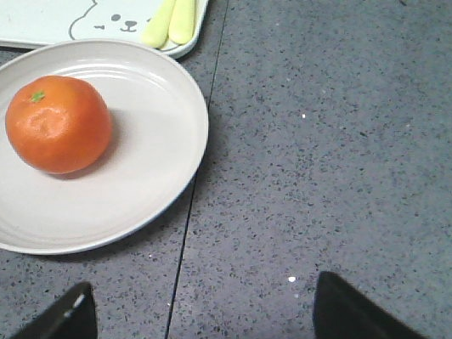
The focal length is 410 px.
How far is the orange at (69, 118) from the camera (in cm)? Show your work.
Real size ≈ 6.9 cm
Opposite edges: (14, 148), (103, 100)
Size in the image = √((103 - 14)² + (148 - 100)²) = 101 px
Depth = focal length · real size / size in the image = 410 · 6.9 / 101 = 28.0 cm
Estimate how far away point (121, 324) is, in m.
0.253
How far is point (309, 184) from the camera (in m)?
0.298
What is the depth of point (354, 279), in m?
0.258
